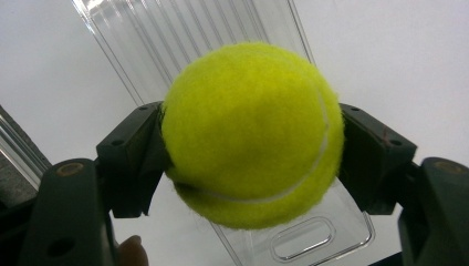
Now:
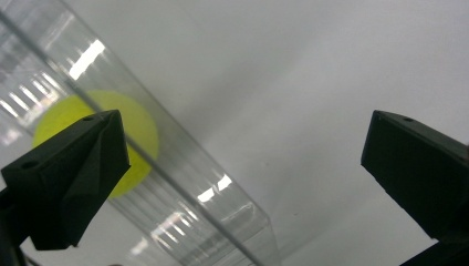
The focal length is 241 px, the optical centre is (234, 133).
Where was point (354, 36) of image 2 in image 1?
[443, 46]
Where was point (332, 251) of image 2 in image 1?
[366, 223]
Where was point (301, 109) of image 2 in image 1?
[385, 95]
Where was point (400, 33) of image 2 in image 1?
out of view
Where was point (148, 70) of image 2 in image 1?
[278, 27]
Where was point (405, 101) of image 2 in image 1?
[461, 109]
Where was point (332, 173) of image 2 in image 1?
hidden
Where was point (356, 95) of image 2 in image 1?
[428, 95]
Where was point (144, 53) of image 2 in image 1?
[279, 11]
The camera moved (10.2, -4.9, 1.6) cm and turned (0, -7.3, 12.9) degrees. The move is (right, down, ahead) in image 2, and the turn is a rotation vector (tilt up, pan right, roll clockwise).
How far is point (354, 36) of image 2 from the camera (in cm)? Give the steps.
Match in image 1: (443, 46)
Lens distortion: small
Without the rotation = (443, 46) rotated by (0, 7.3, -12.9) degrees = (474, -19)
Parallax in x = 474 - 354 = 120 px
Pixels from centre = 474 - 234 = 240 px
Depth = (focal length × move right - pixels from centre × move ahead) / parallax = (241 × 10.2 - 240 × 1.6) / 120 = (2458.2 - 384) / 120 = 2074.2 / 120 = 17.3 cm
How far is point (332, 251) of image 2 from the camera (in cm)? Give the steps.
Match in image 1: (366, 223)
Lens distortion: small
Without the rotation = (366, 223) rotated by (0, 7.3, -12.9) degrees = (428, 193)
Parallax in x = 428 - 332 = 96 px
Pixels from centre = 428 - 234 = 194 px
Depth = (focal length × move right - pixels from centre × move ahead) / parallax = (241 × 10.2 - 194 × 1.6) / 96 = (2458.2 - 310.4) / 96 = 2147.8 / 96 = 22.4 cm
